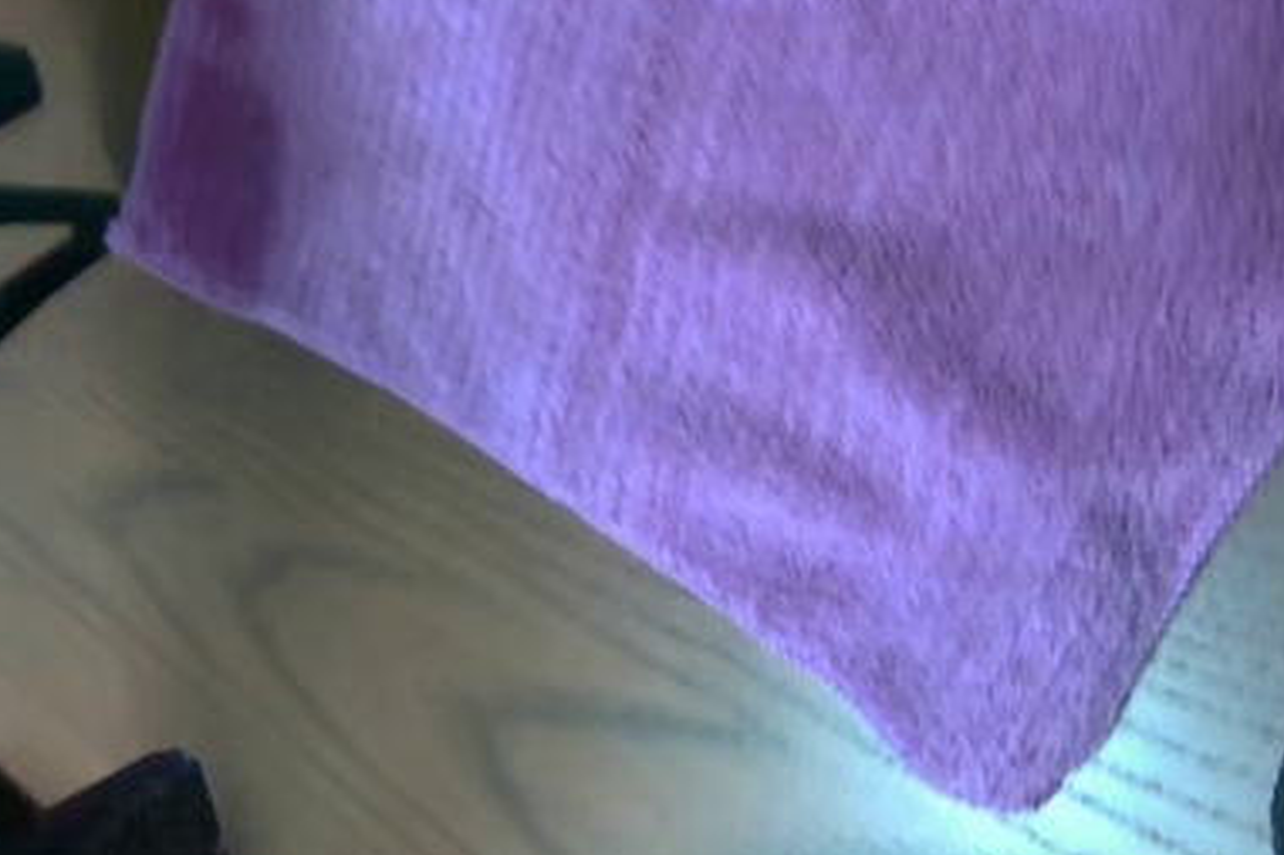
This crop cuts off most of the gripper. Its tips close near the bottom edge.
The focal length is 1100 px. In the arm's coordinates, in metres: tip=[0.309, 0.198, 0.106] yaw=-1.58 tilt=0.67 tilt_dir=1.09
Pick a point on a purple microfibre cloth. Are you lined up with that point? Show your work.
Purple microfibre cloth: at (846, 163)
Spot straight below the gripper: (1106, 555)
Offset right in the picture ≈ -0.053 m
Offset up in the picture ≈ 0.068 m
Picture right, in the arm's axes = (cos(yaw), sin(yaw)) = (cos(-1.58), sin(-1.58)) = (-0.009, -1.000)
Picture up, in the arm's axes = (-sin(yaw), cos(yaw)) = (1.000, -0.009)
Move = offset right × picture right + offset up × picture up = -0.053 × (-0.009, -1.000) + 0.068 × (1.000, -0.009) = (0.068, 0.052) m
Target = tip + move = (0.309, 0.198) + (0.068, 0.052) = (0.377, 0.250) m
Length of the move = √(0.068² + 0.052²) = 0.086 m
Lined up (within 0.02 m)? 0.086 ≥ 0.02, so no
